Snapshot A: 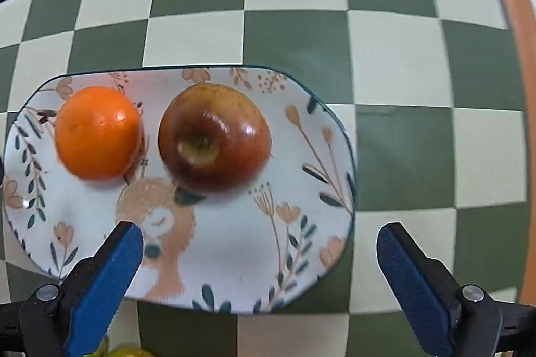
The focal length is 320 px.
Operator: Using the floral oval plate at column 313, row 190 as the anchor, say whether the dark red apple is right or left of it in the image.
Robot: left
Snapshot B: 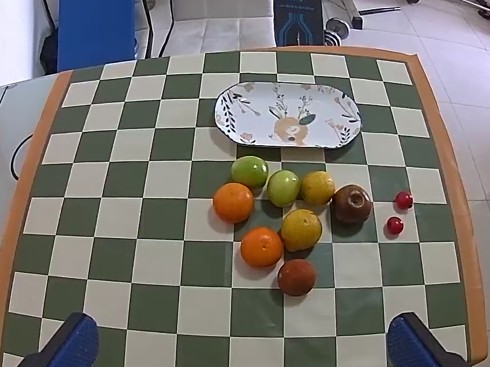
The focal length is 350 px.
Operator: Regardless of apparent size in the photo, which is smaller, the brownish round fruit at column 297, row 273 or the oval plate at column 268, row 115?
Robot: brownish round fruit
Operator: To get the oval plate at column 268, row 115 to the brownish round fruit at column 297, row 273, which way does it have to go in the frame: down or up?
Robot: down
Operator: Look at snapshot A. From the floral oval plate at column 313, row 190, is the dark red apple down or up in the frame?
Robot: up
